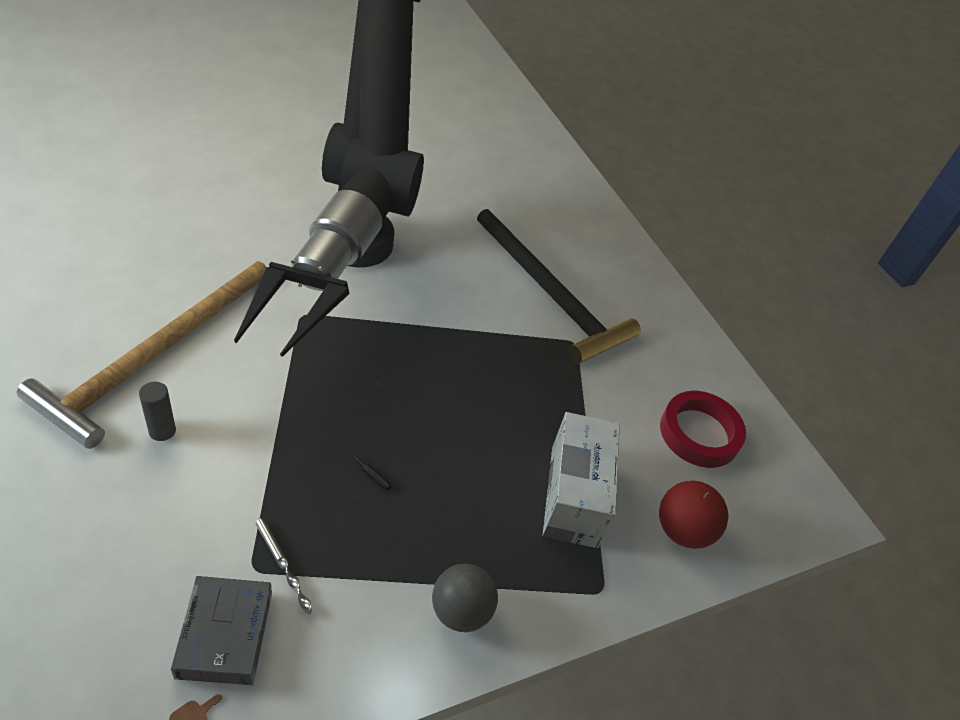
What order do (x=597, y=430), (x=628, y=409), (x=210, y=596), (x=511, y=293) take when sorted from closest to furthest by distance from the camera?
(x=210, y=596)
(x=597, y=430)
(x=628, y=409)
(x=511, y=293)

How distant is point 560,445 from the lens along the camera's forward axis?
0.93 meters

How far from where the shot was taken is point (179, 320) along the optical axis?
3.335ft

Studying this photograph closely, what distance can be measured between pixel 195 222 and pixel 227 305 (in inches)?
7.22

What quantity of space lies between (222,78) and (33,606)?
3.182 feet

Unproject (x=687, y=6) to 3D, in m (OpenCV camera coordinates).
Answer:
(1.024, -1.745, 4.026)

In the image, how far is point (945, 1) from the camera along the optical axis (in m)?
4.59

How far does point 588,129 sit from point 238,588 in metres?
2.68

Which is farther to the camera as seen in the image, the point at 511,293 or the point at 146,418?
the point at 511,293

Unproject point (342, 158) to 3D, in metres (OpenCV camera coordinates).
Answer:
(-0.177, -0.259, 1.047)

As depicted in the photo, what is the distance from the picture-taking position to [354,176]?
97.5cm

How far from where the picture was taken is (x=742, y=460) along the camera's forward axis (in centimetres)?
103.9

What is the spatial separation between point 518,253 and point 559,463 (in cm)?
40.2

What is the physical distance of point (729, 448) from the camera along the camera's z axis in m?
1.02

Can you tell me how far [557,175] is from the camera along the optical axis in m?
1.39

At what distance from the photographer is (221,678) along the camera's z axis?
75.7 centimetres

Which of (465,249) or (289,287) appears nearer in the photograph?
(289,287)

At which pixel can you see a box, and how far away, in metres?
(222, 631), 0.771 metres
